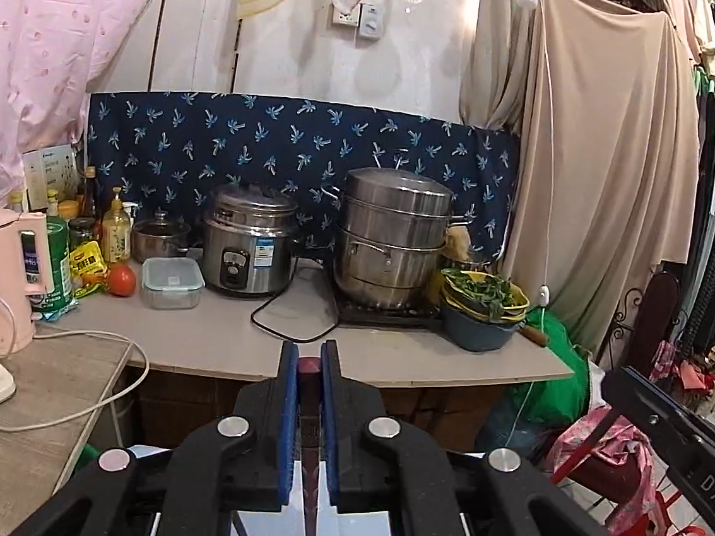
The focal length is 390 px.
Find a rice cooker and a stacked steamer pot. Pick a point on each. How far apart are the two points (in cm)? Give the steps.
Rice cooker: at (248, 245), depth: about 94.0 cm
Stacked steamer pot: at (394, 239), depth: about 88.8 cm
Difference in the image plane: about 34.4 cm
Depth difference = 94.0 - 88.8 = 5.2 cm
Distance = sqrt(difference in the image plane^2 + depth difference^2) = sqrt(34.4^2 + 5.2^2) = 34.8 cm
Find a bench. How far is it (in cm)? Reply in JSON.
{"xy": [245, 333], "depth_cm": 83.9}
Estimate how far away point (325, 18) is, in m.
1.139
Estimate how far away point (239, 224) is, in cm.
93.7
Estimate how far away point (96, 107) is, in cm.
105.7
